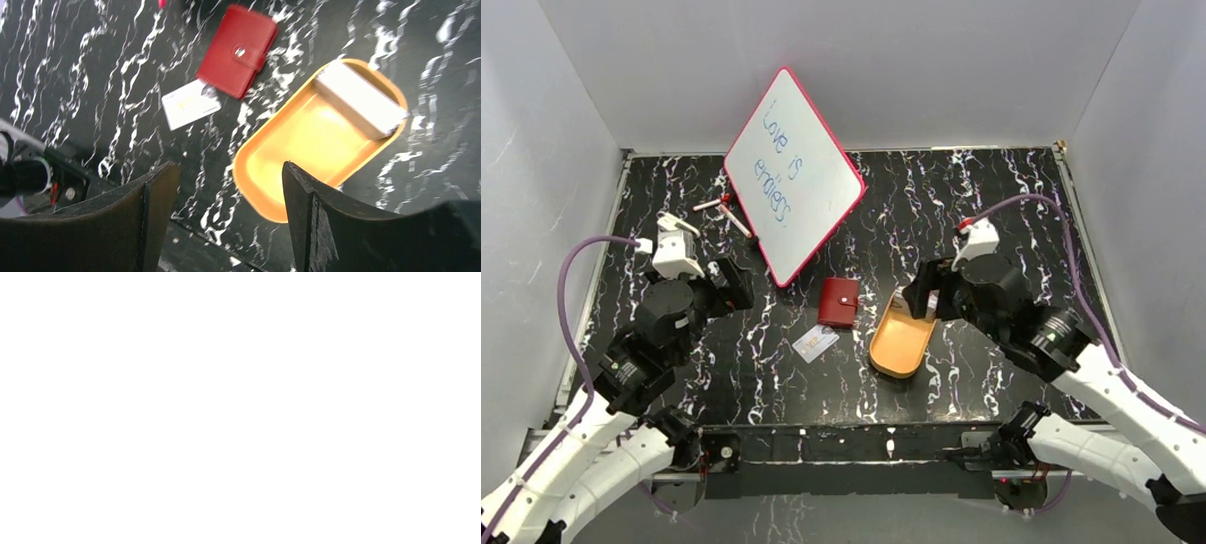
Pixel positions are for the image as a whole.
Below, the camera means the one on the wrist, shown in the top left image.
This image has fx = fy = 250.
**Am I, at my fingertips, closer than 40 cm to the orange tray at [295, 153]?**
yes

